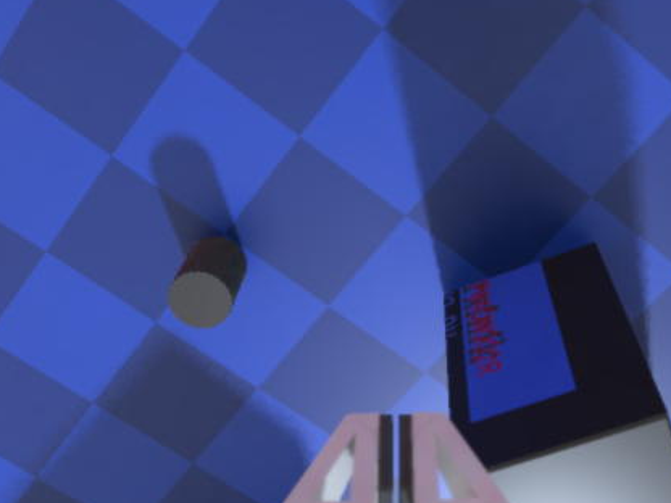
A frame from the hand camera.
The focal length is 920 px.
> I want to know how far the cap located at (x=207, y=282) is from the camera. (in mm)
242
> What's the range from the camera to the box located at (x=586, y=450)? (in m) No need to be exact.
0.18
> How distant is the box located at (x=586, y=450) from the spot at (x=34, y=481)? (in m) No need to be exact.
0.19
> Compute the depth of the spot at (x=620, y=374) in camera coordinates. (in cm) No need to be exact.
19
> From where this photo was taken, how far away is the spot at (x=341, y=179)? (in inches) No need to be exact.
10
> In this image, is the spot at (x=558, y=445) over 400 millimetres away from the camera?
no
